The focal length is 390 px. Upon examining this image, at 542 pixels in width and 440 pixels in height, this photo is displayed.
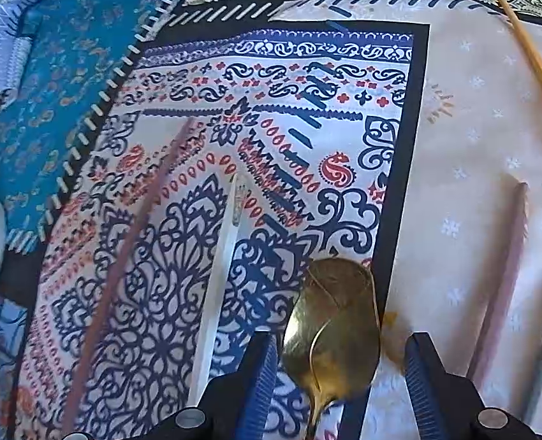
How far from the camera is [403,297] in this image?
0.404ft

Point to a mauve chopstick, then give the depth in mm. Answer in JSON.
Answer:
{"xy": [507, 285], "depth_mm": 113}

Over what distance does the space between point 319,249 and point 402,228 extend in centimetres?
3.0

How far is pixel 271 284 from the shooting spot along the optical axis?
0.141m

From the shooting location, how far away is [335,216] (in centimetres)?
14.1

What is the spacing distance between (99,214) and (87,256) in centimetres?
2.1

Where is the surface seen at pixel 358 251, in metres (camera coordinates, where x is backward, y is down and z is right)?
(-0.133, 0.011, 0.030)

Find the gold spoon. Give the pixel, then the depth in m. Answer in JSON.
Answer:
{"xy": [335, 328], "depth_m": 0.117}

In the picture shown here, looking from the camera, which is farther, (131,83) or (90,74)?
(90,74)

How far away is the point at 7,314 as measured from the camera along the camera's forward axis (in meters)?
0.186

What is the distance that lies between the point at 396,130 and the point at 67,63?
0.258 m

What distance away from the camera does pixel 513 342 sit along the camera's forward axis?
10.6cm

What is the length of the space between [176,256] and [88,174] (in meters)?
0.084

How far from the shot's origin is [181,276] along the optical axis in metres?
0.156

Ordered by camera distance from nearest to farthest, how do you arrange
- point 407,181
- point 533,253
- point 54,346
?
point 533,253 < point 407,181 < point 54,346

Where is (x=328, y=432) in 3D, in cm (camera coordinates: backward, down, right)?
(-11.6, 7.1, 1.7)

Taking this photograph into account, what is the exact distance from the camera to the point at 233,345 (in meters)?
0.139

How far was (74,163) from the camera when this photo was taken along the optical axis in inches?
8.23

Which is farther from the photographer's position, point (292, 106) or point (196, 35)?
point (196, 35)
